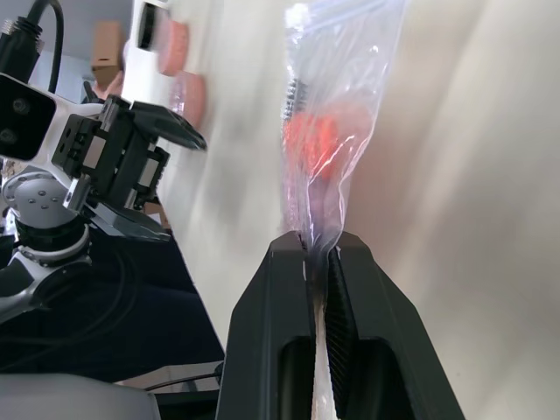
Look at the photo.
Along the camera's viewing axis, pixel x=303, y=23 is 11.1 centimetres out.
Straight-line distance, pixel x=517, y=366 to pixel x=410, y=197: 5.6 centimetres.
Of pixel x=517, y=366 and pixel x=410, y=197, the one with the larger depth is pixel x=410, y=197.
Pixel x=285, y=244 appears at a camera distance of 8.1 centimetres.
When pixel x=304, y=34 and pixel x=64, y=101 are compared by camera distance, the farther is pixel x=64, y=101.
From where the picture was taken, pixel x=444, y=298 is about 10.5 centimetres away.
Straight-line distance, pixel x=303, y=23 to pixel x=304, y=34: 0.4 centimetres.
